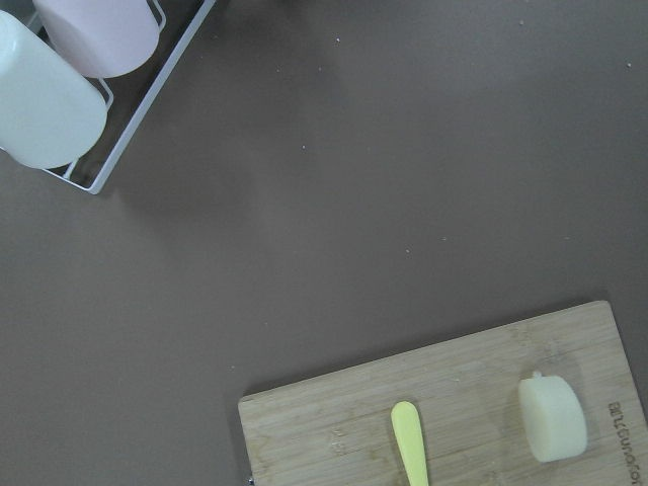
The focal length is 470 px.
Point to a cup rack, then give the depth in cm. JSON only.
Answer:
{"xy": [128, 133], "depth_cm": 41.9}

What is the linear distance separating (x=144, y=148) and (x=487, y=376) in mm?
360

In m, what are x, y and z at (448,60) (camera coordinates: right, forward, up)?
(0.119, 0.452, 0.178)

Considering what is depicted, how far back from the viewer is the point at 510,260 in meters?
0.43

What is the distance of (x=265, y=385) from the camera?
402 millimetres

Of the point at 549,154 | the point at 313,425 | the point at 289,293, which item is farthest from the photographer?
the point at 549,154

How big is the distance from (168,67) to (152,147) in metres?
0.07

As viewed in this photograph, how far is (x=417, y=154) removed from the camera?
0.44 m

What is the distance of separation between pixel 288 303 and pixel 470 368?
0.538 feet

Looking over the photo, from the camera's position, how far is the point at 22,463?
0.38 meters

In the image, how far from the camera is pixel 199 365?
40.2 cm

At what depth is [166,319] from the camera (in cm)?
40.6

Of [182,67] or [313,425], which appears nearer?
[313,425]

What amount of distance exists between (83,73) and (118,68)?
0.03 meters

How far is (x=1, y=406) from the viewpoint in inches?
15.31

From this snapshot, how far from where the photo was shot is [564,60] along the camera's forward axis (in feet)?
1.50

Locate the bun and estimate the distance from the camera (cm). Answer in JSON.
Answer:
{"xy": [553, 417], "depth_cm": 35.3}

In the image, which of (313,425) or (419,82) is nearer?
(313,425)

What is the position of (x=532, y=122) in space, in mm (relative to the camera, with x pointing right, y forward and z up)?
(197, 448, 118)
